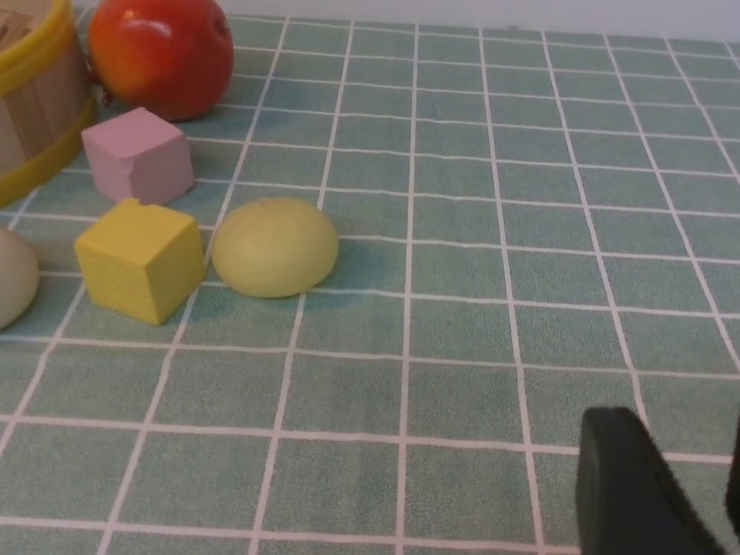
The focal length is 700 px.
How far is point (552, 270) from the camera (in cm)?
34.8
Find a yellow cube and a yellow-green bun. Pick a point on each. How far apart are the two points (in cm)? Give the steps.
Yellow cube: at (137, 249), depth ≈ 28.5 cm
Yellow-green bun: at (274, 243), depth ≈ 29.9 cm
Difference across the image ≈ 5.3 cm
Depth difference = 29.9 − 28.5 = 1.4 cm
Straight-line distance = √(difference across the image² + depth difference²) = √(5.3² + 1.4²) = 5.5 cm
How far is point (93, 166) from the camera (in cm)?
36.0
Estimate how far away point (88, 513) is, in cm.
23.8
